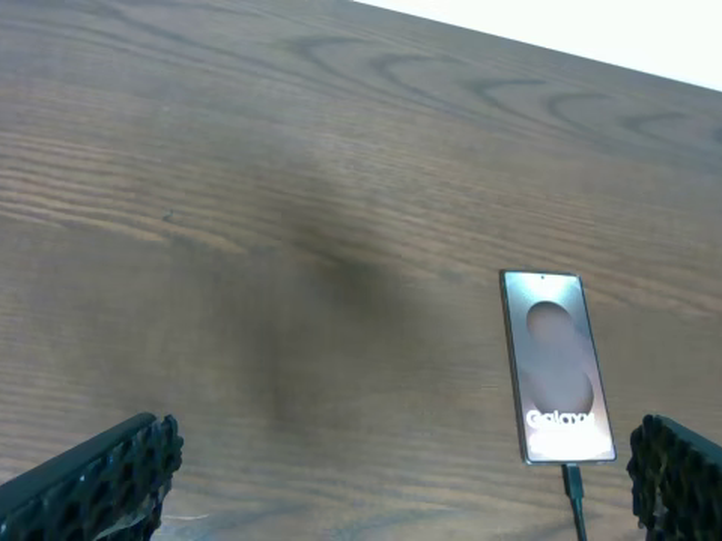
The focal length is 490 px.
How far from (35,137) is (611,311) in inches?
20.30

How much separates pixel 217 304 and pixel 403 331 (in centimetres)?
14.5

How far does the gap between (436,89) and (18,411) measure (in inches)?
18.02

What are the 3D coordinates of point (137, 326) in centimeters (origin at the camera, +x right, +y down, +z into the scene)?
(-15.8, 4.0, 36.3)

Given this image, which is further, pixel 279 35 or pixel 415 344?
pixel 279 35

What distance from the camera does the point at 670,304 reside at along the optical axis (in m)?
0.447

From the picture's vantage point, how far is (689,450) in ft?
0.246

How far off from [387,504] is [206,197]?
0.278 meters

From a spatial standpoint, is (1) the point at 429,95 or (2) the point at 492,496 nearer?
(2) the point at 492,496

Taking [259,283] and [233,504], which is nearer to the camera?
[233,504]

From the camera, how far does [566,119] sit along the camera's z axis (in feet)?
1.772

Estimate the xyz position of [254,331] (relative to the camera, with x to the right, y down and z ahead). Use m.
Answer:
(-0.078, 0.046, 0.373)

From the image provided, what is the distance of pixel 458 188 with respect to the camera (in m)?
0.467

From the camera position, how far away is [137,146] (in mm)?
431

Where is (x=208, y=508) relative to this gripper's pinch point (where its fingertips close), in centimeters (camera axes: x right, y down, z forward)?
(-10.4, 11.7, 22.3)

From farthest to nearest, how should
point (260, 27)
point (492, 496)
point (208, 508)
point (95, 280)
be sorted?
point (260, 27)
point (95, 280)
point (492, 496)
point (208, 508)

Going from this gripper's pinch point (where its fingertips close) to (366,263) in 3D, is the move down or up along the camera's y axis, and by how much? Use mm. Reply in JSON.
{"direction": "up", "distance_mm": 40}

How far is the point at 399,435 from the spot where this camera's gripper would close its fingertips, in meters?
0.275

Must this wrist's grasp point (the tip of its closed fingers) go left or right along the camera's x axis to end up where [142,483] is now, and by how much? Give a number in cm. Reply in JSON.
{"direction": "left", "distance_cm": 4.8}

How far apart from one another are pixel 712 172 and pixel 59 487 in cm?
67.8

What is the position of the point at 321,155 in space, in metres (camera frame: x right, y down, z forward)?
(-0.036, -0.106, 0.458)

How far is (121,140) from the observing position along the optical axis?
43.0 centimetres

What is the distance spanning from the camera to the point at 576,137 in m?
0.530

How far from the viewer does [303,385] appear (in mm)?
361

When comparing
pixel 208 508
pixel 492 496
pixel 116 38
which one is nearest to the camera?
pixel 208 508

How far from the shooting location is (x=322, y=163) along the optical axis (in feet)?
1.491

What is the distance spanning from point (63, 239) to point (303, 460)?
242 mm
